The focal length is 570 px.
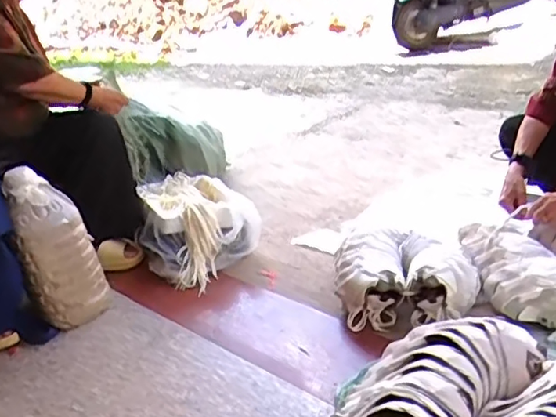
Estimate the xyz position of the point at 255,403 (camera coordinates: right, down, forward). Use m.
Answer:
(-0.046, 0.400, 1.167)

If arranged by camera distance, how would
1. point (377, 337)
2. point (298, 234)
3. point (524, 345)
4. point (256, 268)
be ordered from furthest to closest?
point (298, 234) → point (256, 268) → point (377, 337) → point (524, 345)

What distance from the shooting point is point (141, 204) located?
1.785 meters

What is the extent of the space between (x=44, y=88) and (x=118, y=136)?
0.244 metres

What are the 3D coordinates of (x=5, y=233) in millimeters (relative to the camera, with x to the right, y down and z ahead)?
(-644, 58, 1345)

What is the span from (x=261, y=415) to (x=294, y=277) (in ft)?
1.777

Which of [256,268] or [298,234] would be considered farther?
[298,234]

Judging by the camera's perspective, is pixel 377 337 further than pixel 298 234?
No

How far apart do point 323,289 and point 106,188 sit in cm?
75.4

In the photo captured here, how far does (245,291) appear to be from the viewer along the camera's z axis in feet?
5.267

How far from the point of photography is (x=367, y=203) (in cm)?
238.5

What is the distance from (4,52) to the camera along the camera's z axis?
1432 mm

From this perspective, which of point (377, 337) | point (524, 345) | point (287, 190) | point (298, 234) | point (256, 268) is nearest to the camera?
point (524, 345)

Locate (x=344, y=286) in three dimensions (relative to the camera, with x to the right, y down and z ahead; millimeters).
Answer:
(158, 184, 1343)

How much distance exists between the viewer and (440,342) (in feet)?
3.442

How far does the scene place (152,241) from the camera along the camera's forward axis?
64.73 inches

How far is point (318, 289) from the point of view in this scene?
5.120 feet

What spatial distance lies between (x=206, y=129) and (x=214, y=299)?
2.795ft

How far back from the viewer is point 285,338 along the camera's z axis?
1346 millimetres

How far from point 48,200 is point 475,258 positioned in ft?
3.698

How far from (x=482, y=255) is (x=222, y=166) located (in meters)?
1.118

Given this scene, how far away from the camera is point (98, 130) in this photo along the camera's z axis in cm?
166.1
